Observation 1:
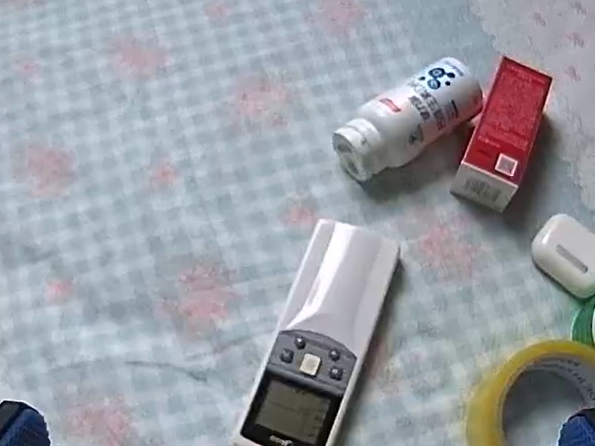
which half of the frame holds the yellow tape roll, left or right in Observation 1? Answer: right
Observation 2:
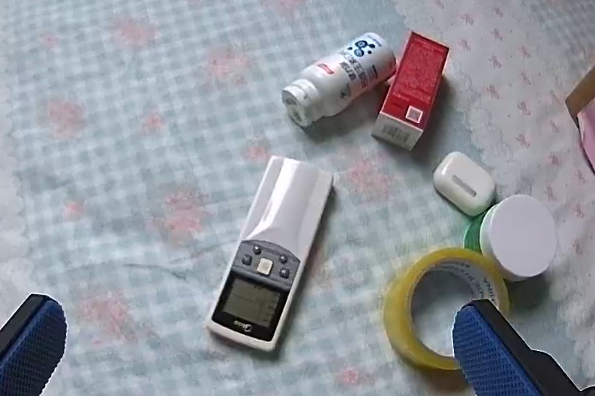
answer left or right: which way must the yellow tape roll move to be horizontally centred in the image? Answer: left
